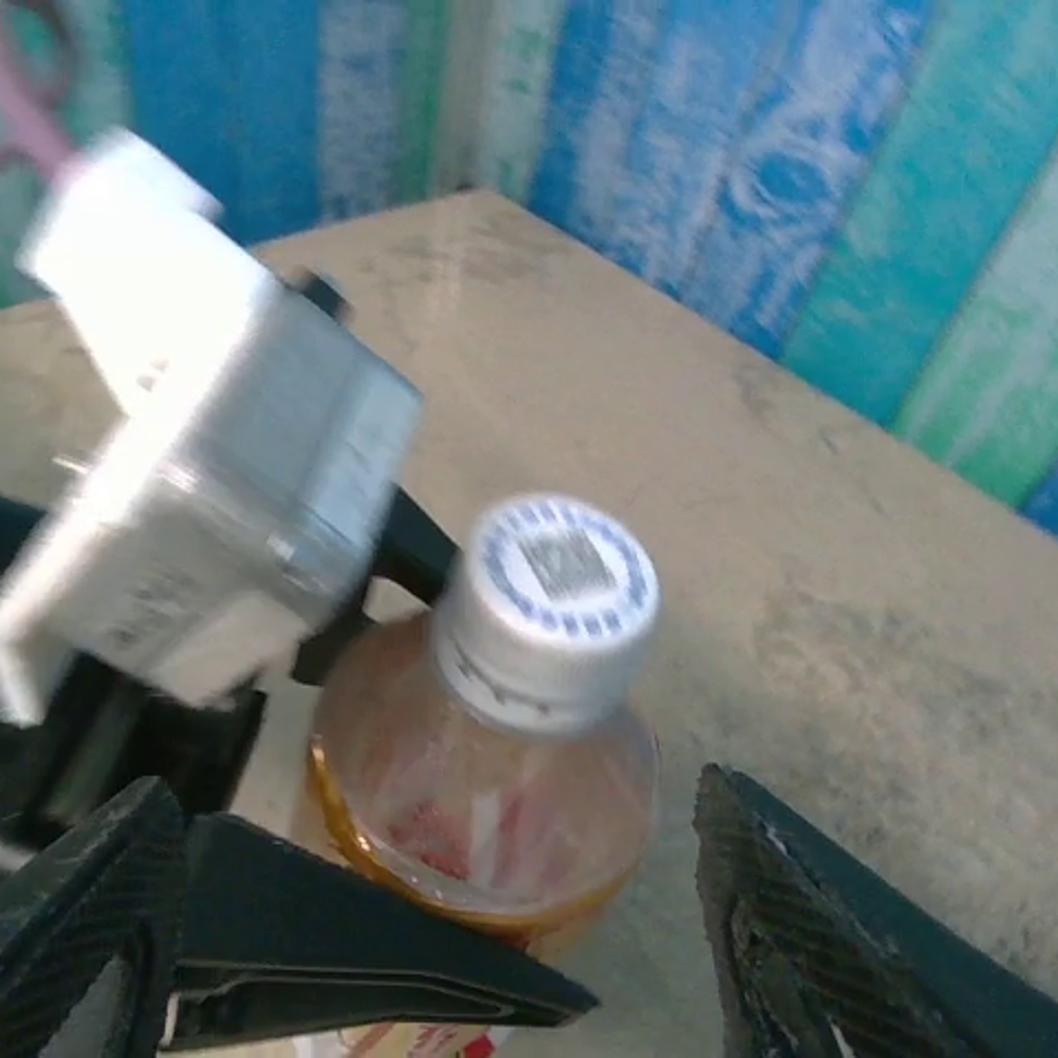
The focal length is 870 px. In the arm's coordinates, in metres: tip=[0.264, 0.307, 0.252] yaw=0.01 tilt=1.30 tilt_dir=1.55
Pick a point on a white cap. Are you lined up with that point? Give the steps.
White cap: at (549, 607)
Going straight down, the gripper lands at: (403, 987)
Offset right in the picture ≈ 0.015 m
Offset up in the picture ≈ 0.032 m
Picture right, in the arm's axes = (cos(yaw), sin(yaw)) = (cos(0.01), sin(0.01)) = (1.000, 0.010)
Picture up, in the arm's axes = (-sin(yaw), cos(yaw)) = (-0.010, 1.000)
Move = offset right · picture right + offset up · picture up = 0.015 · (1.000, 0.010) + 0.032 · (-0.010, 1.000) = (0.015, 0.032) m
Goal = tip + move = (0.264, 0.307) + (0.015, 0.032) = (0.279, 0.339) m
Distance to move = √(0.015² + 0.032²) = 0.035 m
Lined up (within 0.02 m)? 0.035 ≥ 0.02, so no
